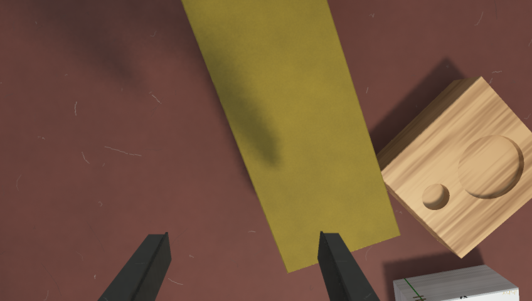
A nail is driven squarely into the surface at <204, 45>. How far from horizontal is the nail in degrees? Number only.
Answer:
90
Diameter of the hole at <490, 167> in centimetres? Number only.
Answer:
5.2
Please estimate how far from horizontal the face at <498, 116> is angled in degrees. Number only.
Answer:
0
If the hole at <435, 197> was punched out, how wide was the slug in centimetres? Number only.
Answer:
2.2
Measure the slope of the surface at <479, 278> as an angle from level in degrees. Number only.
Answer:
90
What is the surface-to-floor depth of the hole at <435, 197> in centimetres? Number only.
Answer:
0.6
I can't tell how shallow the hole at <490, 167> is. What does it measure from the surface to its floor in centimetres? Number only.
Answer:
0.4
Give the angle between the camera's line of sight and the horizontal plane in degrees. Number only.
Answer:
82
